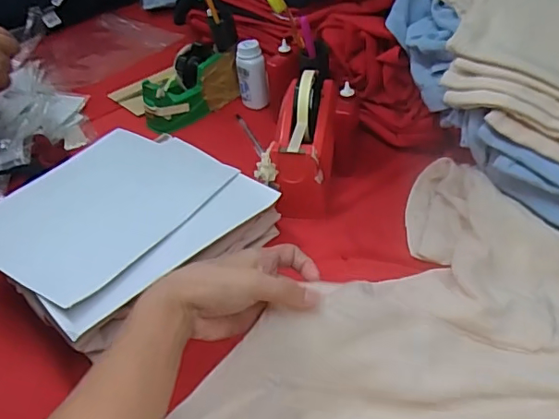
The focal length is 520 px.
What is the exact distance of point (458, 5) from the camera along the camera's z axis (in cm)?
56.5

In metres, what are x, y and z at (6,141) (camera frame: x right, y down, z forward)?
(-0.377, -0.094, 0.706)

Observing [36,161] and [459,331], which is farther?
[36,161]

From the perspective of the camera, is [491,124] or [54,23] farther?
[54,23]

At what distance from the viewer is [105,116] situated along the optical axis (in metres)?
0.85

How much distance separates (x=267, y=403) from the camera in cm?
41.3

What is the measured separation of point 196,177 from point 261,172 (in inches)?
3.13

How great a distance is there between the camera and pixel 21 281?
0.48 meters

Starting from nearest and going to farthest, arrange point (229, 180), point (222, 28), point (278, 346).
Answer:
point (278, 346) < point (229, 180) < point (222, 28)

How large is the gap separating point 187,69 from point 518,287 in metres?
0.55

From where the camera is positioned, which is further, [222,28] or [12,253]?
[222,28]

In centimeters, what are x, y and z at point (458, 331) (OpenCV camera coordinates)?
(16.0, 11.0, 47.2)

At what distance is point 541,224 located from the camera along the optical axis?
542 millimetres

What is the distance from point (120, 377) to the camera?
0.32 m

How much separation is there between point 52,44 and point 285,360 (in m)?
0.97

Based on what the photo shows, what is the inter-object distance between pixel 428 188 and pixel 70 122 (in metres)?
0.55

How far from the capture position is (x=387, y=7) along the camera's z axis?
0.63m

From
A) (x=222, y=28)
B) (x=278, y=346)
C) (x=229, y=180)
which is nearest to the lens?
(x=278, y=346)

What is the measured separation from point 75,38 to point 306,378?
3.277 feet

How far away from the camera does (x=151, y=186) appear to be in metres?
0.62

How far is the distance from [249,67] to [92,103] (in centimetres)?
28.2

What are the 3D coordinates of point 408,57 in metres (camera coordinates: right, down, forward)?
(0.154, -0.181, 0.626)

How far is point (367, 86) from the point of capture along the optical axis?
0.69 metres
